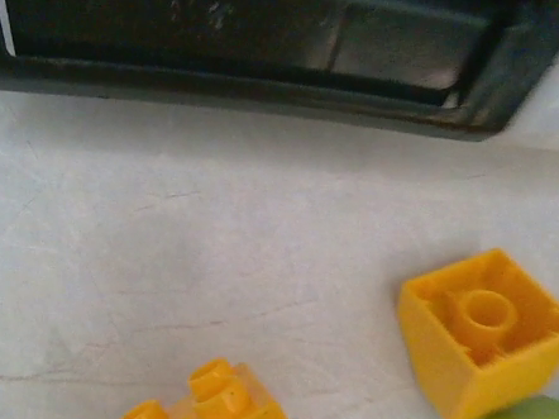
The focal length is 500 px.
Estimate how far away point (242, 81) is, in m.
0.10
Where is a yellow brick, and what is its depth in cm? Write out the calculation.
Pixel: (488, 337)
Edge pixels: (412, 363), (556, 300)
Apparent span = √((556 - 412)² + (363 - 300)²) = 157 px
Real span ≈ 3.9 cm
Distance = focal length × real span / apparent span = 500 × 3.9 / 157 = 12.4 cm
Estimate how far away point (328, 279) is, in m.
0.14
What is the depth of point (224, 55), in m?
0.10
